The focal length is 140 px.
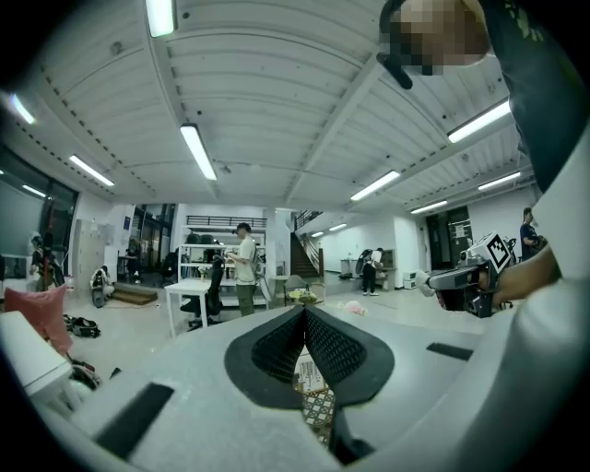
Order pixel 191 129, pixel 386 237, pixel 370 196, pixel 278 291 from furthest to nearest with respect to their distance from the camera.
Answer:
pixel 386 237
pixel 370 196
pixel 278 291
pixel 191 129

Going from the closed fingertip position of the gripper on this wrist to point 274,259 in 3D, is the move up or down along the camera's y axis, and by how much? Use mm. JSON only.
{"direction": "down", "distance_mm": 544}

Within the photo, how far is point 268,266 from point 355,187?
9.792ft

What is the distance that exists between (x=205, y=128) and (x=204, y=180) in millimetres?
1343

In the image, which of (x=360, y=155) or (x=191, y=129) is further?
(x=360, y=155)

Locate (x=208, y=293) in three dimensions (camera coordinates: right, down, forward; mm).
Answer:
(-1272, 806, 1674)

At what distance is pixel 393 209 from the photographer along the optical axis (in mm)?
3977

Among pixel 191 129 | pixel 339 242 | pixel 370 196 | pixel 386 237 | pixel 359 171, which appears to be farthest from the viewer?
pixel 339 242

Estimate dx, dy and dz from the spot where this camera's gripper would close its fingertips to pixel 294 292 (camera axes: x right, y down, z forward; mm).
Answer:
(-104, 1028, 2444)

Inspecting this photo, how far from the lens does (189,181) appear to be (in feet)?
8.54

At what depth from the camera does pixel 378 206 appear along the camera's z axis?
14.464 ft

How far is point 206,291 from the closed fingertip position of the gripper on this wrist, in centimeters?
202.9

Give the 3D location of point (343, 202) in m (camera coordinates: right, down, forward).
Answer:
(1.406, -1.091, 4.297)

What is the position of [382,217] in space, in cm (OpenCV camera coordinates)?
(278.3, -64.8, 428.9)

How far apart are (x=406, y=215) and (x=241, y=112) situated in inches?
211.60

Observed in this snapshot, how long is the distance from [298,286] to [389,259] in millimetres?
3113

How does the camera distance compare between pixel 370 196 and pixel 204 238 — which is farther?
pixel 370 196

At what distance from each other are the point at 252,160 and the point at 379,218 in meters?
4.23

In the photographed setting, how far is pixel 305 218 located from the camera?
6.11m

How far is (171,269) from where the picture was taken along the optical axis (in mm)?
3230

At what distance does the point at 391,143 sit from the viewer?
1749 mm

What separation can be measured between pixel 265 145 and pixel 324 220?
12.976 feet

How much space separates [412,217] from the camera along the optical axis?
4.34 metres

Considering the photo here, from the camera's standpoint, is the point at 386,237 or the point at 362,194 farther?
the point at 386,237

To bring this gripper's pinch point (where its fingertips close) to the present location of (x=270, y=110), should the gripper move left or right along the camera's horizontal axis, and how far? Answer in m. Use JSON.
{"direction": "left", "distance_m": 0.358}

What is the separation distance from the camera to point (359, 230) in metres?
5.17

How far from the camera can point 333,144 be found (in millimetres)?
1919
